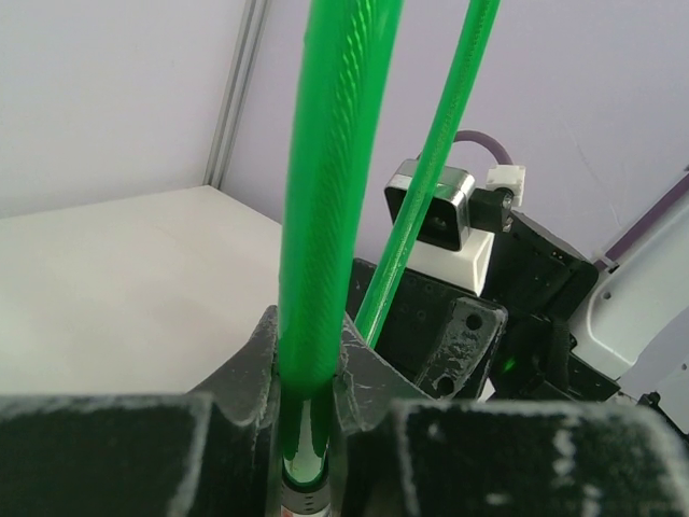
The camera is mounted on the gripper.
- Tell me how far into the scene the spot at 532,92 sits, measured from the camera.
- Roughly 67.2 centimeters from the viewpoint.
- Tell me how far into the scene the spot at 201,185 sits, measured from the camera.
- Roughly 90.4 centimeters from the viewpoint.
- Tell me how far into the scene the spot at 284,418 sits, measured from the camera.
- Roughly 8.9 centimeters from the viewpoint.
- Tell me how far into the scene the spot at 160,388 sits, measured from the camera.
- Roughly 41.4 centimeters from the viewpoint.
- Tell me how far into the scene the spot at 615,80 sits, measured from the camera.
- Roughly 63.1 centimeters from the viewpoint.
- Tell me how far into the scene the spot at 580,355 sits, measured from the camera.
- Roughly 31.9 centimeters from the viewpoint.
